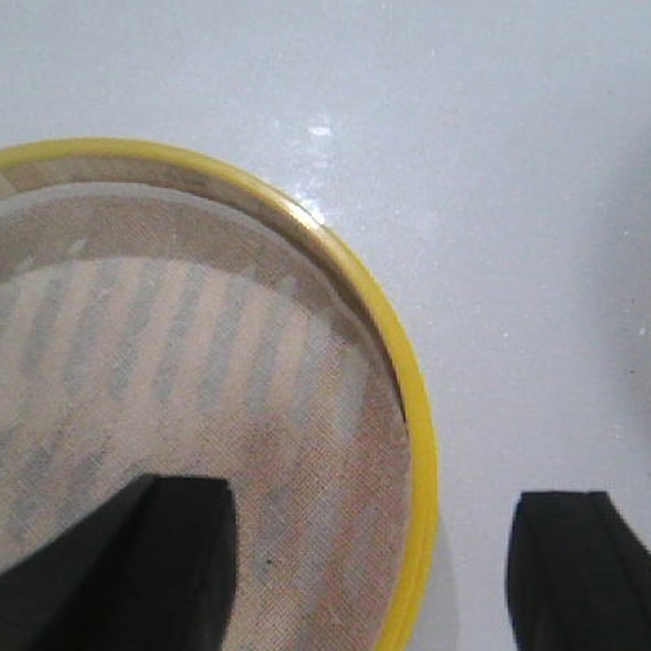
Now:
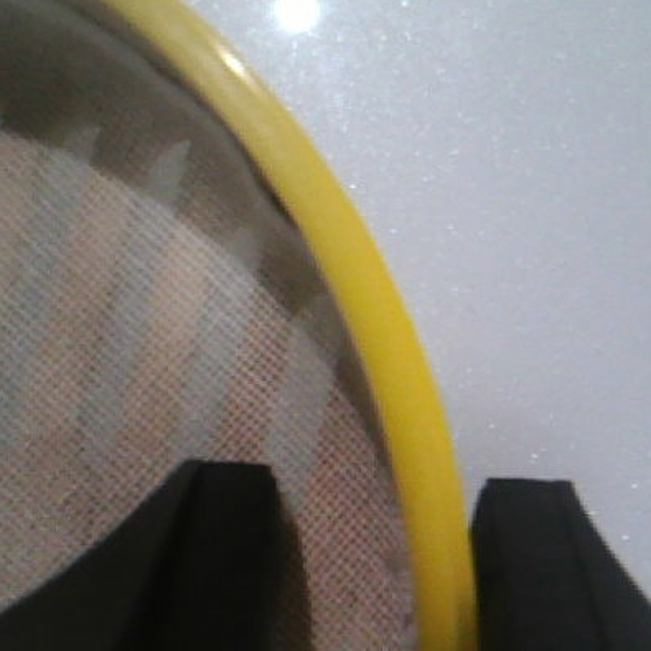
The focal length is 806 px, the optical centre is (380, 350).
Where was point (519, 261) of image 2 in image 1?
[450, 338]
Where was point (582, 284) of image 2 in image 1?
[483, 349]
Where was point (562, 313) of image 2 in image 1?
[473, 364]
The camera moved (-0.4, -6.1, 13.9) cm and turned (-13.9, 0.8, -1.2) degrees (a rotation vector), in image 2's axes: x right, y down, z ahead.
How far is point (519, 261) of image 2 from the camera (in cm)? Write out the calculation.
In image 1: (450, 338)
Lens distortion: small
Without the rotation = (450, 338) rotated by (13.9, -0.8, 1.2) degrees = (443, 139)
Parallax in y = 139 - 261 = -122 px
Pixels from centre = 139 - 350 = -211 px
Depth = (focal length × move down - pixels from centre × move ahead) / parallax = (806 × (-6.1) - (-211) × 13.9) / (-122) = (-4916.6 - (-2932.9)) / (-122) = -1983.7 / (-122) = 16.3 cm
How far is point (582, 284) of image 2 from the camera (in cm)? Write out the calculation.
In image 1: (483, 349)
Lens distortion: small
Without the rotation = (483, 349) rotated by (13.9, -0.8, 1.2) degrees = (477, 152)
Parallax in y = 152 - 284 = -132 px
Pixels from centre = 152 - 350 = -198 px
Depth = (focal length × move down - pixels from centre × move ahead) / parallax = (806 × (-6.1) - (-198) × 13.9) / (-132) = (-4916.6 - (-2752.2)) / (-132) = -2164.4 / (-132) = 16.4 cm
